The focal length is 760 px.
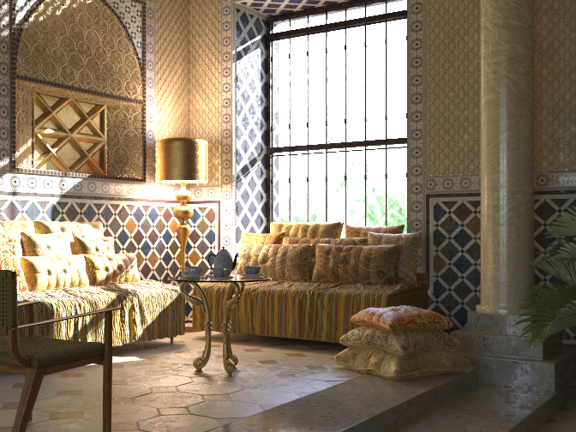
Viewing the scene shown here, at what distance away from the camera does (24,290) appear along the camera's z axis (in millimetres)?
8215

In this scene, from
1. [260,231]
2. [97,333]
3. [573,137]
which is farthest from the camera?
[260,231]

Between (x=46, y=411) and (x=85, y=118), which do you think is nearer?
(x=46, y=411)

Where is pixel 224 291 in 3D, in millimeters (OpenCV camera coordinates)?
(-854, 1001, 10070)

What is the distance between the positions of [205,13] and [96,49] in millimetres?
2294

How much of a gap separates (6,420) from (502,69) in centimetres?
631

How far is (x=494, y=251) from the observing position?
8678mm

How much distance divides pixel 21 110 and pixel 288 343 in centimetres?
451

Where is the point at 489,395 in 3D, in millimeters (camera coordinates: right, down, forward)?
(2011, 1799, 7738)

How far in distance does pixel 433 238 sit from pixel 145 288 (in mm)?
3762

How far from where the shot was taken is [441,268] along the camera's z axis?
32.6 ft

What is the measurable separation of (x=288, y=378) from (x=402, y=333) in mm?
1219

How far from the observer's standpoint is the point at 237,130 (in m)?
11.7

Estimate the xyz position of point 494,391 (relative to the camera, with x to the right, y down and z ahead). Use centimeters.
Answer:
(211, 180, 795)

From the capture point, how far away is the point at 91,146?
10.6m

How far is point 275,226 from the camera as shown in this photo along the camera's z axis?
1096cm

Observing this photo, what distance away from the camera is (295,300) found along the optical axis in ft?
31.1

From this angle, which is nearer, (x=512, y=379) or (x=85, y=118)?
(x=512, y=379)

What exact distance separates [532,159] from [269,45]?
17.3 feet

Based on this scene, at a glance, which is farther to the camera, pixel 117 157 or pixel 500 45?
pixel 117 157

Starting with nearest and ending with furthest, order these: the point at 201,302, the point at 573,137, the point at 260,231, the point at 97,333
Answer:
the point at 201,302 → the point at 97,333 → the point at 573,137 → the point at 260,231

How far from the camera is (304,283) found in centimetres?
994

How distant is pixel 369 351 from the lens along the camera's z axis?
790cm
